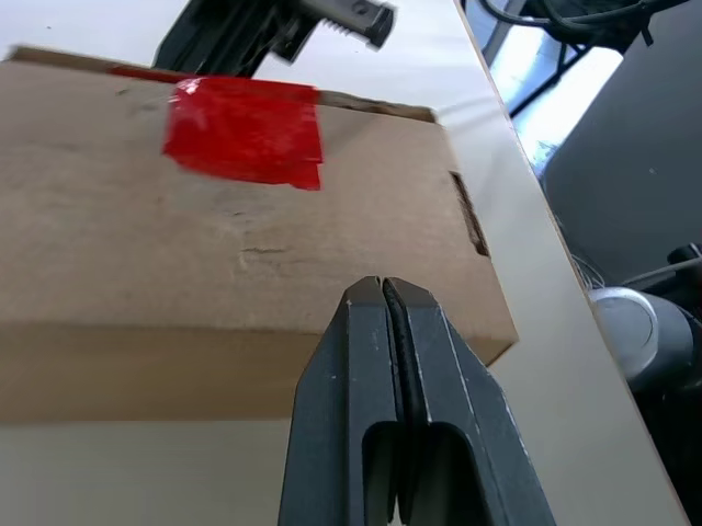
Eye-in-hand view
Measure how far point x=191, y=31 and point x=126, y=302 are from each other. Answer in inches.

Estimated: 4.8 in.

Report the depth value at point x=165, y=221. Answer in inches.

It's roughly 4.2 in from the lens.

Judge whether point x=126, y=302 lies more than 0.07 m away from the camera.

Yes

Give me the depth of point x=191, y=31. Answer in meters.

0.165 m, roughly.

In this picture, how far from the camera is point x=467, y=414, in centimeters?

The depth is 5.9 cm.

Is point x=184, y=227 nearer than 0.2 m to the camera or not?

Yes

